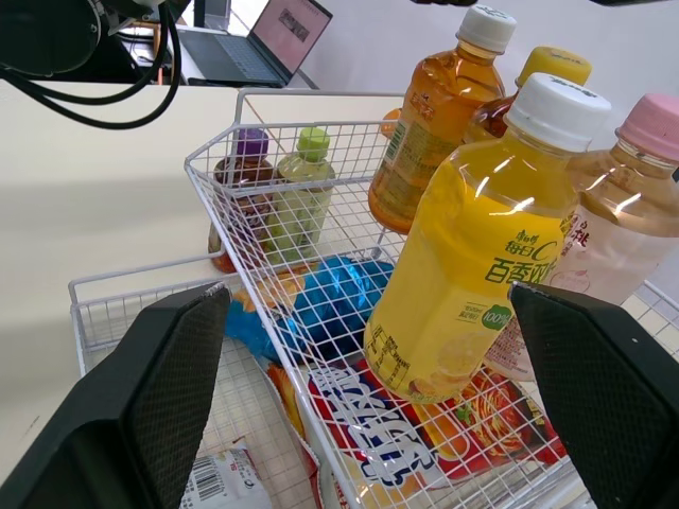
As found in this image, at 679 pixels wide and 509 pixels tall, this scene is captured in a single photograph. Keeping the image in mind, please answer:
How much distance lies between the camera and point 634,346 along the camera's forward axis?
6.6 cm

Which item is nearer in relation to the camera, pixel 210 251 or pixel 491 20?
pixel 491 20

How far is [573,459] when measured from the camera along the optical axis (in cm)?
7.9

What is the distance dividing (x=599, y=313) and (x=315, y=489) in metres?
0.274

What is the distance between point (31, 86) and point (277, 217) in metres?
0.196

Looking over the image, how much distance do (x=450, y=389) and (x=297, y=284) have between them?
0.536 feet

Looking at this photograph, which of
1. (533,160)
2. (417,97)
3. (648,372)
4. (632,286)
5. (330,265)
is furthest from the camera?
(330,265)

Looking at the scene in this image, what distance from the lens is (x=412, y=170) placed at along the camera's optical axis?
0.299 meters

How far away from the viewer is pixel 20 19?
0.756ft

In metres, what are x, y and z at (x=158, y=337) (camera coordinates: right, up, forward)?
(-0.030, -0.013, 0.067)

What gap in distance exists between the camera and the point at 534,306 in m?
0.094

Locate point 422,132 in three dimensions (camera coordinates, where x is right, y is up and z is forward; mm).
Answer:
(55, 85, 280)

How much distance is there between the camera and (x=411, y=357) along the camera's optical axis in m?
0.200

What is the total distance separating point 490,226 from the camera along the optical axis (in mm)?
147

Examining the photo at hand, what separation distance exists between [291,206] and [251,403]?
0.183m

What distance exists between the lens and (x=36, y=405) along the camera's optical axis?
317 millimetres

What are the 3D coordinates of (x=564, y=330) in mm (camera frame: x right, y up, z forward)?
(43, -14, 80)

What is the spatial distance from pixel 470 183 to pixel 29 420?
0.356 m

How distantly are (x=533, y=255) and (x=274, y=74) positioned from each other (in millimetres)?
1039

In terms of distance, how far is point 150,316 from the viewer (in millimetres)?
74

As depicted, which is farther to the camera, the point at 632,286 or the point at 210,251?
the point at 210,251

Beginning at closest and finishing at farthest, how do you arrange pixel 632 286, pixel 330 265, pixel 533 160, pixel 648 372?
1. pixel 648 372
2. pixel 533 160
3. pixel 632 286
4. pixel 330 265

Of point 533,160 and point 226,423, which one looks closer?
point 533,160
